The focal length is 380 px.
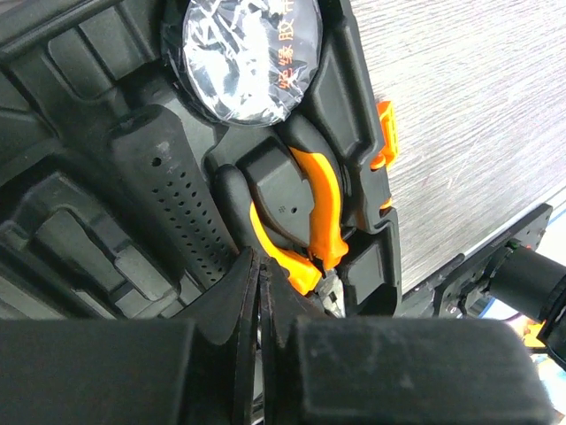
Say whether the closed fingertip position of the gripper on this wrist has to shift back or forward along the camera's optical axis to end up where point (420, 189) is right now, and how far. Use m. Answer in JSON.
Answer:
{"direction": "forward", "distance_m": 0.129}

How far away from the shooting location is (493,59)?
26.2cm

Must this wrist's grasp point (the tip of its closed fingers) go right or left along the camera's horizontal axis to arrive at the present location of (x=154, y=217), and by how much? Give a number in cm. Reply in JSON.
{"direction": "left", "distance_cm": 3.3}

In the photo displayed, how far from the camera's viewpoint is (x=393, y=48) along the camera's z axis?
7.86 inches

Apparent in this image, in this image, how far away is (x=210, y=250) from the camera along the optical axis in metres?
0.146

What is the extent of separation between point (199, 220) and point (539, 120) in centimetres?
34.6

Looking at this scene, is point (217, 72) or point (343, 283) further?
point (343, 283)

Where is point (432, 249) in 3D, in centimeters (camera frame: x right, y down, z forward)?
(12.7, 3.2, 33.4)

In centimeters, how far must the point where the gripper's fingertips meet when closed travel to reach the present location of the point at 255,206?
2.2

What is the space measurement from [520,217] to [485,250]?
71 mm

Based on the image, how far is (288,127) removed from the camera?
0.152 m

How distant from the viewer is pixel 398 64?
0.207 meters

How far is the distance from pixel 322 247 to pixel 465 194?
7.40 inches

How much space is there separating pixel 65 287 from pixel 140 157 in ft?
0.161

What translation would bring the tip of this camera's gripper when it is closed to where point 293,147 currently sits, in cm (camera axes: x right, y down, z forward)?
(1.5, -4.6, 1.0)

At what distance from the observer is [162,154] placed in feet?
0.373

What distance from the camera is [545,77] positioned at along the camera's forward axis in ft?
1.044

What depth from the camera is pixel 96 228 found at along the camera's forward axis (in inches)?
4.79

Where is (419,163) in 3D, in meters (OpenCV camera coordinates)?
(0.091, -0.033, 0.262)

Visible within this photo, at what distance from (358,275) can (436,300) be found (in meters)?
0.196

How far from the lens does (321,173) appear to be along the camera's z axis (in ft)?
0.547

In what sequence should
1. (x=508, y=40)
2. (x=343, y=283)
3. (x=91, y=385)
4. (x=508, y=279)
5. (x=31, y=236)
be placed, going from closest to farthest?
(x=91, y=385) < (x=31, y=236) < (x=343, y=283) < (x=508, y=40) < (x=508, y=279)

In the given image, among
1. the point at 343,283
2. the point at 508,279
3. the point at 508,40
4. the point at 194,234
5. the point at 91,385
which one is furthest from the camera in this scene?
the point at 508,279

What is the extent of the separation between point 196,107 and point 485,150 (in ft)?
0.875

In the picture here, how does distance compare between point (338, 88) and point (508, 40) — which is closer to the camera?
point (338, 88)

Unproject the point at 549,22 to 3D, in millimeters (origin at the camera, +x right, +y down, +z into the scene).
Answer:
(192, -137, 284)

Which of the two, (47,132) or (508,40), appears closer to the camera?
(47,132)
